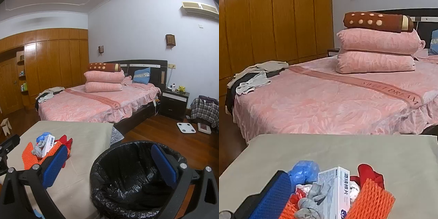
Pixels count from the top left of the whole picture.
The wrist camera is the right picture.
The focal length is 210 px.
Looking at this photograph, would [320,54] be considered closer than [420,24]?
No

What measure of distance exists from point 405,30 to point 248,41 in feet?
7.973

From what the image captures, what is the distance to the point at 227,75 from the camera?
2929mm

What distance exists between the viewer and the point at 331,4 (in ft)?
11.794

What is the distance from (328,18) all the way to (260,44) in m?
1.360

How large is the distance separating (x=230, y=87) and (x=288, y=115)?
1026mm

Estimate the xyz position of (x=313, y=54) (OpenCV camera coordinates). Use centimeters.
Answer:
(-30.0, -97.8, 369.6)

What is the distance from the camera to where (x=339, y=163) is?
0.531 meters

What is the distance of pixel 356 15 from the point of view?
1.499 meters

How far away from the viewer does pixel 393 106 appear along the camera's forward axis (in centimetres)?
98.9

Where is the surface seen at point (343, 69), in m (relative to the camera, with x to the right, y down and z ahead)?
(0.109, -0.304, 1.613)

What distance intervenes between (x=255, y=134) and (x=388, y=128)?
74.4 cm

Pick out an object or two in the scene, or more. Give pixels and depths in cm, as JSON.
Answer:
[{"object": "pink bed", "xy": [342, 98], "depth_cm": 111.4}, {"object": "blue crinkled wad", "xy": [304, 169], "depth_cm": 46.0}, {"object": "white carton", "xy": [335, 196], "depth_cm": 33.4}]

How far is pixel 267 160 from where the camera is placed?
583 mm

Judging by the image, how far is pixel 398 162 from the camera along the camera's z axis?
493 mm

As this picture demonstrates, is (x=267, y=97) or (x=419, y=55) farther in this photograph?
(x=419, y=55)

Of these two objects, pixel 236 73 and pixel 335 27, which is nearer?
pixel 236 73

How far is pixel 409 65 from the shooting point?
1498 mm
